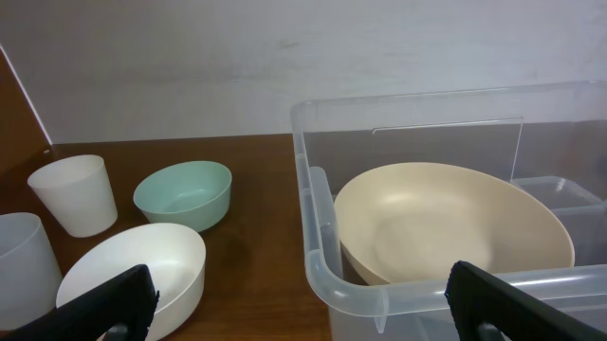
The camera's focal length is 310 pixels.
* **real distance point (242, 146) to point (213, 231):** 24.1 centimeters
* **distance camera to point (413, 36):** 54.2 centimeters
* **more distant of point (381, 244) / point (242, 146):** point (242, 146)
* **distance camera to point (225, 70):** 57.5 centimeters
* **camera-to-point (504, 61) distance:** 55.9 centimeters
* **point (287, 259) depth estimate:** 33.1 centimeters
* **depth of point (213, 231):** 37.7 centimeters
